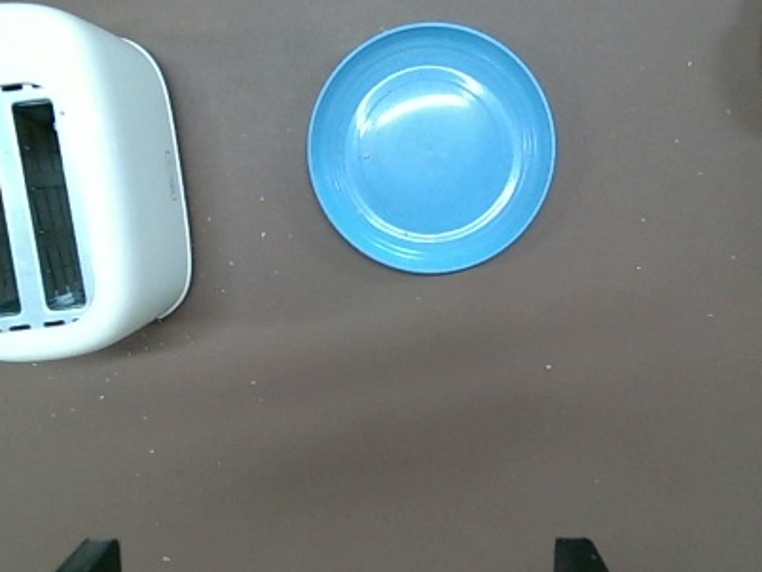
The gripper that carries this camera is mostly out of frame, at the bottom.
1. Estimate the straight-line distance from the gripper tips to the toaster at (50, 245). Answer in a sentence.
The toaster is located 38.3 cm from the end effector's fingertips.
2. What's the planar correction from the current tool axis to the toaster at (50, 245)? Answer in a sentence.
The in-plane displacement from the gripper axis to the toaster at (50, 245) amounts to 20.9 cm left and 5.5 cm up.
